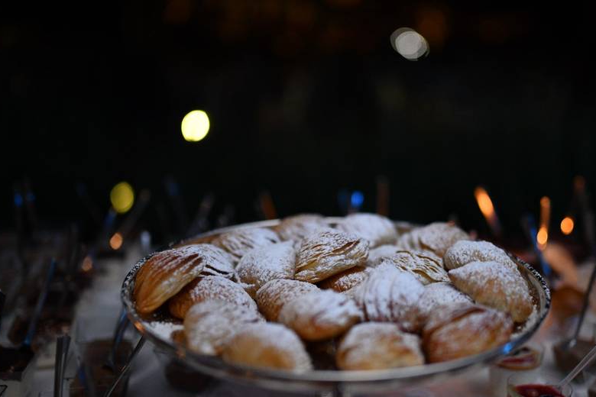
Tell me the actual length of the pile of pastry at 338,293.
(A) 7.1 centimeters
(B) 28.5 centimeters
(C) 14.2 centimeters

B

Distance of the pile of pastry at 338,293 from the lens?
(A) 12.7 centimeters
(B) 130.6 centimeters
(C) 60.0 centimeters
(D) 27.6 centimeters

C

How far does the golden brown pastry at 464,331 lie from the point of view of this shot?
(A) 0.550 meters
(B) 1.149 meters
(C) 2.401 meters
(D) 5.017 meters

A

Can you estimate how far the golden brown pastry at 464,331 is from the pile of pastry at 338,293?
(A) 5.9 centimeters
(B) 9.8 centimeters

B

